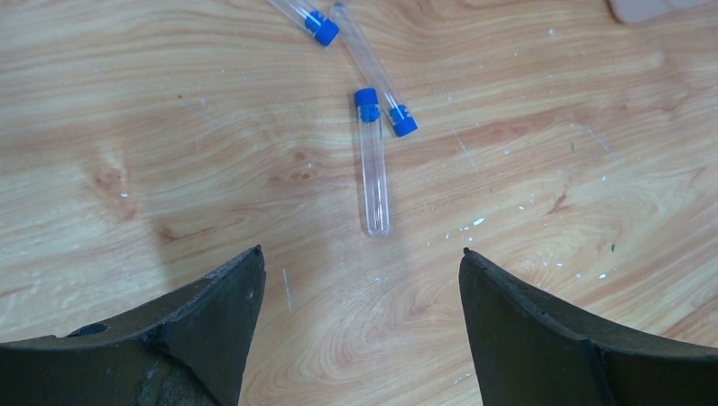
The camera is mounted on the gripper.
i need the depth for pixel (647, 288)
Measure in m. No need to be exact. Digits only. 0.32
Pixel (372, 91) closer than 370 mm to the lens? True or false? true
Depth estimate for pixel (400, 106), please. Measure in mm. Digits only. 232
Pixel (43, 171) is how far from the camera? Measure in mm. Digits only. 175
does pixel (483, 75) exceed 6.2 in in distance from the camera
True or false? true
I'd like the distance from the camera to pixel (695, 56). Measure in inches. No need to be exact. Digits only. 14
